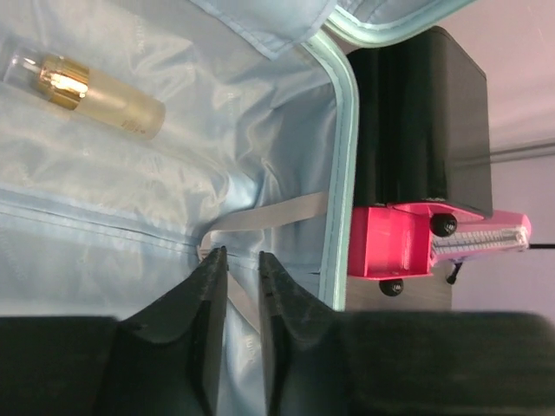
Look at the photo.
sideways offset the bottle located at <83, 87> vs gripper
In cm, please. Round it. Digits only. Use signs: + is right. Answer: -12
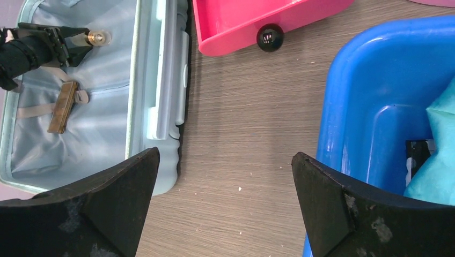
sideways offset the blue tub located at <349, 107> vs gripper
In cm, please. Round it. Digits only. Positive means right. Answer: +10
